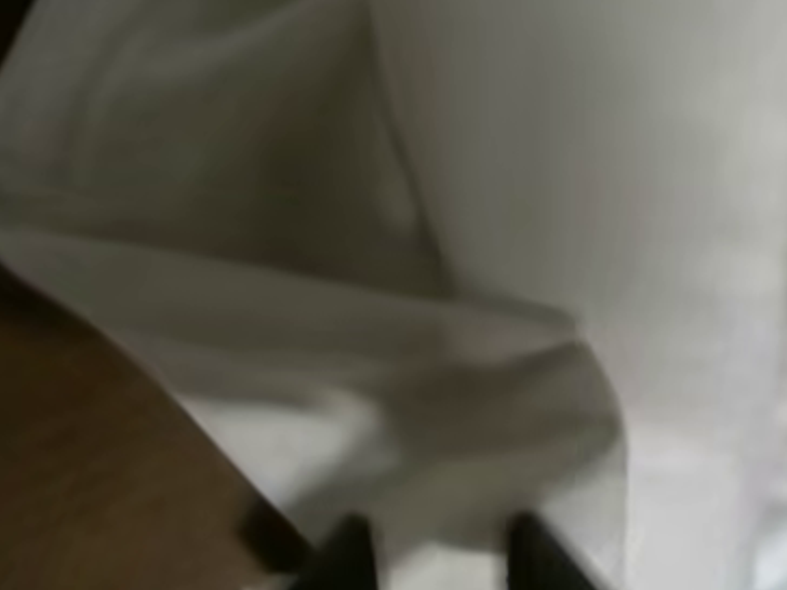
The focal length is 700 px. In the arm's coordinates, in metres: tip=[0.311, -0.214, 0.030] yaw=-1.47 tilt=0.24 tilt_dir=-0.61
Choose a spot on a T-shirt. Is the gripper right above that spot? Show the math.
T-shirt: pixel (610, 234)
Spot straight below the gripper: (405, 433)
Error right in the image ≈ 0.038 m
Error up in the image ≈ 0.036 m
Image right, in the arm's axes = (cos(yaw), sin(yaw)) = (cos(-1.47), sin(-1.47)) = (0.101, -0.995)
Image up, in the arm's axes = (-sin(yaw), cos(yaw)) = (0.995, 0.101)
Move = error right × image right + error up × image up = 0.038 × (0.101, -0.995) + 0.036 × (0.995, 0.101) = (0.040, -0.034) m
New position = tip + move = (0.311, -0.214) + (0.040, -0.034) = (0.351, -0.248) m
Distance to move = √(0.040² + (-0.034)²) = 0.052 m
Lined up (within 0.02 m)? 0.052 ≥ 0.02, so no
